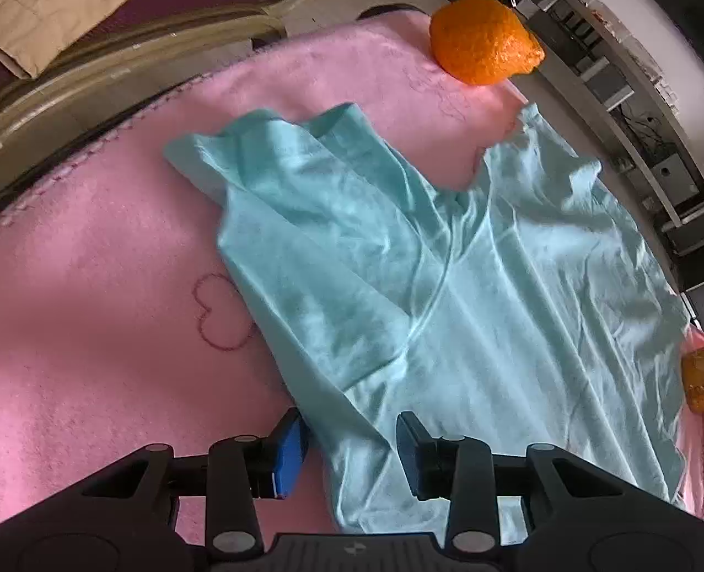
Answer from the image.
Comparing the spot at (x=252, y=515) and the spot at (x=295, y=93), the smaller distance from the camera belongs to the spot at (x=252, y=515).
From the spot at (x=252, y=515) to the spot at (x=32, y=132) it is 197 millimeters.
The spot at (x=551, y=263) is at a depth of 290 millimeters.
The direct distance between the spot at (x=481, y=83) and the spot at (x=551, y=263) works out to 193 millimeters.
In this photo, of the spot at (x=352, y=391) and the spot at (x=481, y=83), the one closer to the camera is the spot at (x=352, y=391).
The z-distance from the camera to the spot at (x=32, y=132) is 143 millimeters.
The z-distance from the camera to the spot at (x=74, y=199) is 144 millimeters.
